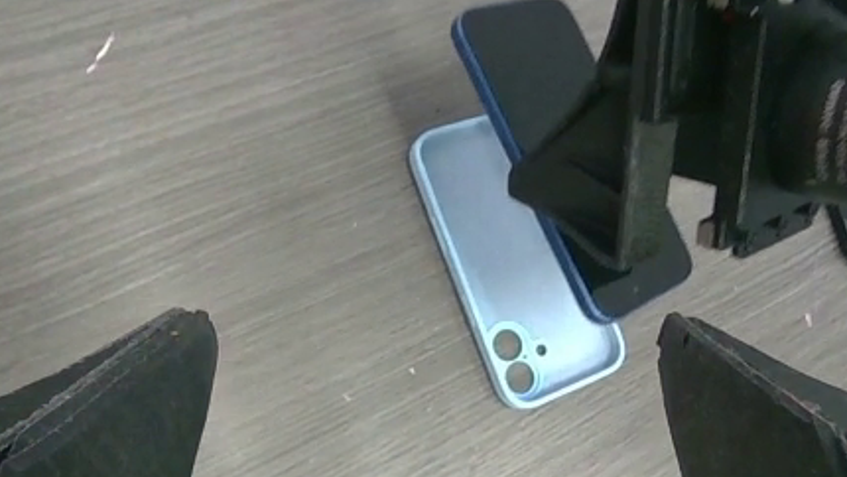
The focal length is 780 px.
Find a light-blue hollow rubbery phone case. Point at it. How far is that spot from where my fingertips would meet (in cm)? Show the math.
Where the fingertips would meet: pixel (435, 333), depth ≈ 14.9 cm
Light-blue hollow rubbery phone case: pixel (544, 351), depth ≈ 40.3 cm
Forward = object depth − fingertip depth = 40.3 − 14.9 = 25.4 cm
Right of the fingertips ≈ 5.1 cm
Down from the fingertips ≈ 4.1 cm
Total distance = √(forward² + right² + down²) = √(25.4² + 5.1² + 4.1²) = 26.2 cm
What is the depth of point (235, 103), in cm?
38.4
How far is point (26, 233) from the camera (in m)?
0.339
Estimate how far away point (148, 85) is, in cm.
37.2
